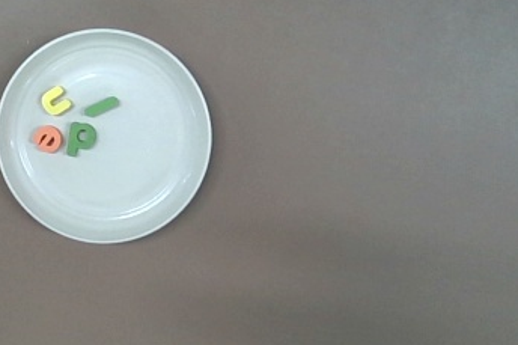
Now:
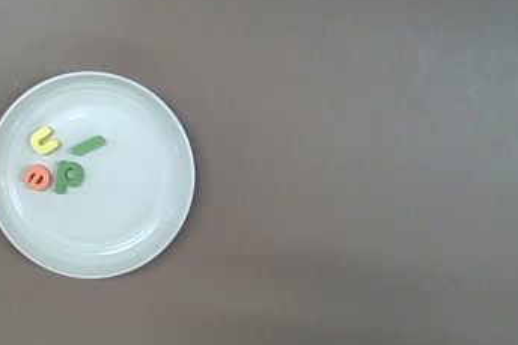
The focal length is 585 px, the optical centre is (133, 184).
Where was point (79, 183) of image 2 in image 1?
[91, 145]
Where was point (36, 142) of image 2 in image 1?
[48, 102]
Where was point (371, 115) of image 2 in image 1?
[395, 80]
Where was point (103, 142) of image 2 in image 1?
[116, 103]
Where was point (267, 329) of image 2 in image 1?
[280, 298]
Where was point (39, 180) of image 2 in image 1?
[51, 141]
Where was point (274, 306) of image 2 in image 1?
[288, 275]
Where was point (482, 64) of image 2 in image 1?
[514, 28]
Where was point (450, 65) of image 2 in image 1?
[481, 29]
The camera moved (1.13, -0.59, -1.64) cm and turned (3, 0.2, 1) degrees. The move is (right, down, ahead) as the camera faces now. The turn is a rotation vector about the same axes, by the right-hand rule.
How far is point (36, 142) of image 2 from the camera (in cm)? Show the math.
In image 1: (48, 102)
Lens distortion: small
Corrected for the turn = (48, 102) rotated by (-3, -0.2, -1) degrees = (45, 134)
Parallax in x = 45 - 36 = 9 px, too small to triangulate
Depth ≈ 56.5 cm
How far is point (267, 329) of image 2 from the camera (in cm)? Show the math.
In image 1: (280, 298)
Lens distortion: small
Corrected for the turn = (280, 298) rotated by (-3, -0.2, -1) degrees = (282, 327)
Parallax in x = 282 - 267 = 15 px
Pixels from centre = 282 - 133 = 149 px
Depth = (focal length × move right - pixels from centre × move ahead) / parallax = (585 × 1.13 - 149 × (-1.64)) / 15 = (661.05 - (-244.36)) / 15 = 905.41 / 15 = 60.4 cm
